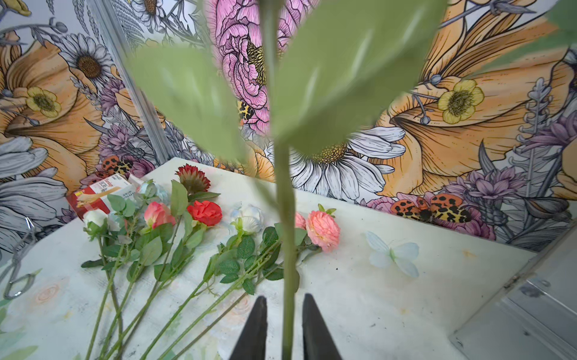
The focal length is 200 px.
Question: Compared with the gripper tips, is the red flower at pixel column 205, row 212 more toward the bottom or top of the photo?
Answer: top

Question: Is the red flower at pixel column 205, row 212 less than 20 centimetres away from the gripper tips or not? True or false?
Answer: false

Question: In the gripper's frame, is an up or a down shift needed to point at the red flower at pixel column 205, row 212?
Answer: down

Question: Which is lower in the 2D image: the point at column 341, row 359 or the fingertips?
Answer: the point at column 341, row 359

